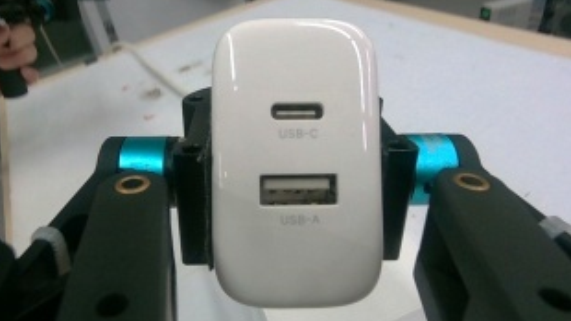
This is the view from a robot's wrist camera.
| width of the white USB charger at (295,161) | 3.4 cm |
